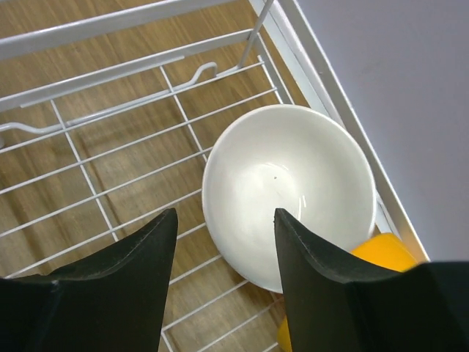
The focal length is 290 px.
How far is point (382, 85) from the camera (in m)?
0.269
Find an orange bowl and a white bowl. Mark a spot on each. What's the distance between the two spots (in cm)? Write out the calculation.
Orange bowl: at (381, 253), depth: about 17.0 cm
White bowl: at (293, 183), depth: about 22.9 cm
Difference across the image: about 5.7 cm
Depth difference = 22.9 - 17.0 = 5.9 cm
Distance = sqrt(difference across the image^2 + depth difference^2) = sqrt(5.7^2 + 5.9^2) = 8.2 cm
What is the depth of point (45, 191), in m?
0.239
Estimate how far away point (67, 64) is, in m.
0.259
